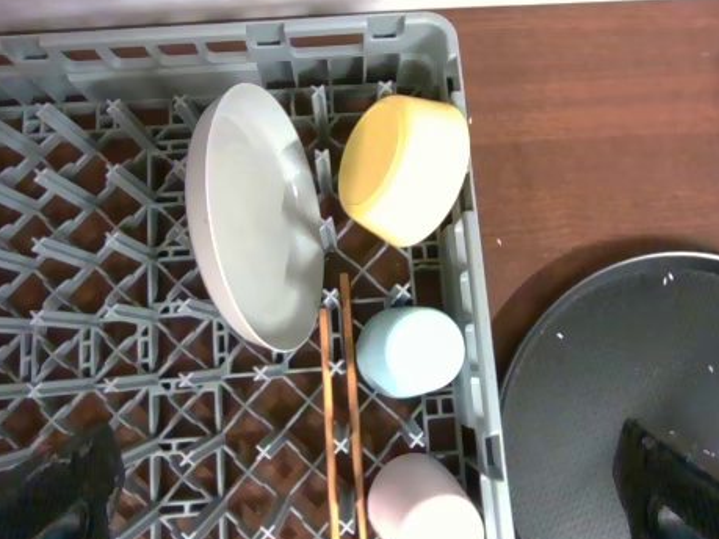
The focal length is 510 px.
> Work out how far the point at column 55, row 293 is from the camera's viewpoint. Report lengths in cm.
44.5 centimetres.
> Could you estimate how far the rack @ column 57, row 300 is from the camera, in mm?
448 millimetres.
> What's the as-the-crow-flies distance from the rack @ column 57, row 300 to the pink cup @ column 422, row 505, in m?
0.351 metres.
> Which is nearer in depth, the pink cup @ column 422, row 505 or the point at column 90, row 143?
The pink cup @ column 422, row 505.
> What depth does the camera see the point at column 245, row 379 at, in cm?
44.1 centimetres.
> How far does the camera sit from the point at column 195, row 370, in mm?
442 millimetres.
